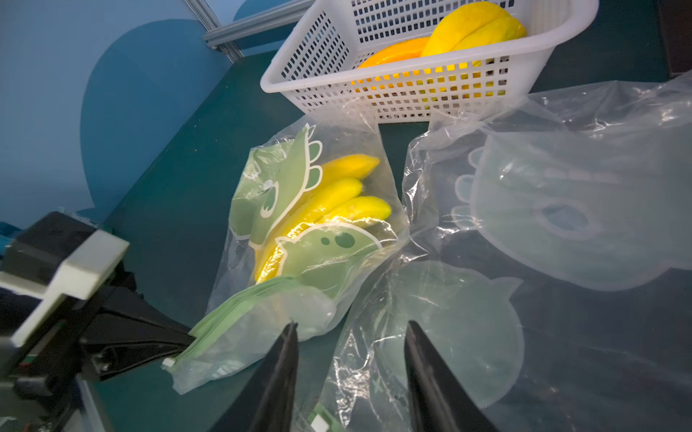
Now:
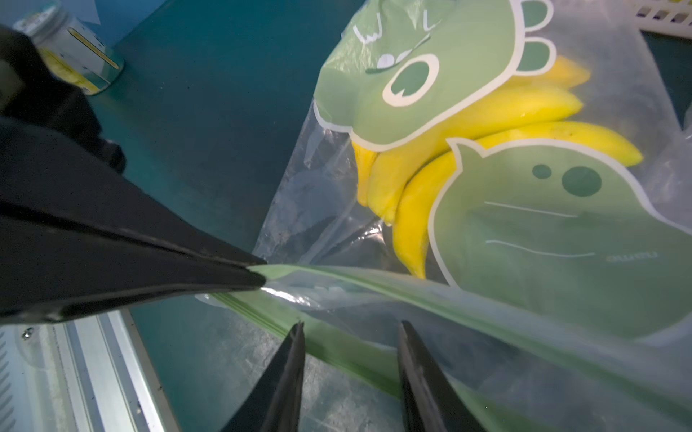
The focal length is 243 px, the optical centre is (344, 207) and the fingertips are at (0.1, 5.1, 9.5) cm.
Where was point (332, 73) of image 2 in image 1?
[238, 201]
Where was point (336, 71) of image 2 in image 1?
[241, 200]
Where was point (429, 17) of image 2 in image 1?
[285, 153]
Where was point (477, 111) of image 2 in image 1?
[294, 215]
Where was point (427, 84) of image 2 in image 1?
[275, 202]
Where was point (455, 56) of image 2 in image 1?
[284, 183]
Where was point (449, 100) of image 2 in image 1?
[280, 211]
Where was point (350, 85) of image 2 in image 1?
[250, 206]
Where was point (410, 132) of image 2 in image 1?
[265, 235]
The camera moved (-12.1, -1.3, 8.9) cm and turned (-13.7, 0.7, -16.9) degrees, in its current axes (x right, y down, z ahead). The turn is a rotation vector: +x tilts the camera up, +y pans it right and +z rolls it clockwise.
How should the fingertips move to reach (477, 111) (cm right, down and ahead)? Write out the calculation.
In image 1: (294, 215)
Lens distortion: small
With the camera's turn undone = (294, 215) rotated by (13.7, -0.7, 16.9) degrees = (298, 141)
Parallax in x = 298 - 477 = -179 px
Pixels from centre = 298 - 344 = -46 px
Depth = (focal length * move right - pixels from centre * move ahead) / parallax = (243 * (-12.1) - (-46) * 8.9) / (-179) = (-2940.3 - (-409.4)) / (-179) = -2530.9 / (-179) = 14.1 cm
Right of the camera ~ 7.7 cm
Down from the camera ~ -5.2 cm
Offset = (right, down, depth) - fingertips = (7.7, -5.2, 14.1) - (0.1, 5.1, 9.5) = (7.6, -10.3, 4.6) cm
Is that point where the fingertips would close? no
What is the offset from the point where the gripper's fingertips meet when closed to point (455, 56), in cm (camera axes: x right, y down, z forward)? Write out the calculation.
In image 1: (284, 183)
Lens distortion: small
With the camera's turn undone = (284, 183) rotated by (13.7, -0.7, 16.9) degrees = (296, 104)
Parallax in x = 296 - 455 = -159 px
Pixels from centre = 296 - 344 = -48 px
Depth = (focal length * move right - pixels from centre * move ahead) / parallax = (243 * (-12.1) - (-48) * 8.9) / (-159) = (-2940.3 - (-427.2)) / (-159) = -2513.1 / (-159) = 15.8 cm
Right of the camera ~ 7.2 cm
Down from the camera ~ -9.2 cm
Offset = (right, down, depth) - fingertips = (7.2, -9.2, 15.8) - (0.1, 5.1, 9.5) = (7.1, -14.3, 6.3) cm
Is that point where the fingertips would close? no
